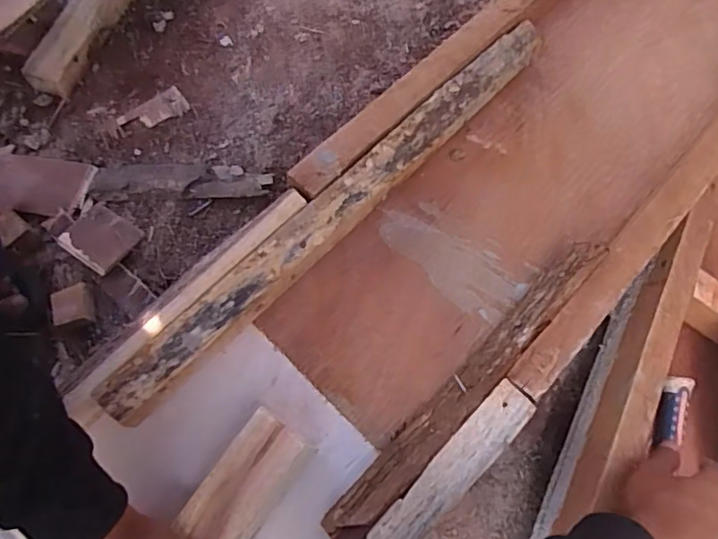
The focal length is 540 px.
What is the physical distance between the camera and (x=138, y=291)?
686 mm

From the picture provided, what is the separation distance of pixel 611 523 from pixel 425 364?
201mm

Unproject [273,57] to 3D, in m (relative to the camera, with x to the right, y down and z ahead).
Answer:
(-0.126, -0.312, 0.789)

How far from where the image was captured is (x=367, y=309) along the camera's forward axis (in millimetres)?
554

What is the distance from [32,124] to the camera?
819 millimetres

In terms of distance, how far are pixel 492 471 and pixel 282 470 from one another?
0.805 feet

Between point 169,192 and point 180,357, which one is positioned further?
point 169,192

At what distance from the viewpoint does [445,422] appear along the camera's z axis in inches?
18.51

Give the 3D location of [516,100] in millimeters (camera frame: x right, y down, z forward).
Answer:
(187, -201, 639)

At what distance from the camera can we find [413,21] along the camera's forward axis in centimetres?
77.7

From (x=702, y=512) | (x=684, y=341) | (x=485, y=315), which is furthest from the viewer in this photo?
(x=684, y=341)

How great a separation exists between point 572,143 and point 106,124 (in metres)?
0.646

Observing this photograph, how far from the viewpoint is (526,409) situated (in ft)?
1.523

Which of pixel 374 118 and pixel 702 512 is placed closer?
pixel 702 512

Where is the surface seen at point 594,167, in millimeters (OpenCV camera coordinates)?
(267, -116, 610)

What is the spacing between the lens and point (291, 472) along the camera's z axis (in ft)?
1.565

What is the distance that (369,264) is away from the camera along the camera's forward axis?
56.9 centimetres

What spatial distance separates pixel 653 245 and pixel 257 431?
16.38 inches

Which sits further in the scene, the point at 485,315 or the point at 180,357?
the point at 485,315

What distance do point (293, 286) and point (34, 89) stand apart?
602 mm

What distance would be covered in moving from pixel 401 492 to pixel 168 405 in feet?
0.787

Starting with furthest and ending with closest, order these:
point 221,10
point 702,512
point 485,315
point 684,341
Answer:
point 221,10 > point 684,341 > point 485,315 > point 702,512

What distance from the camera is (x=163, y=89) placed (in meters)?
0.815
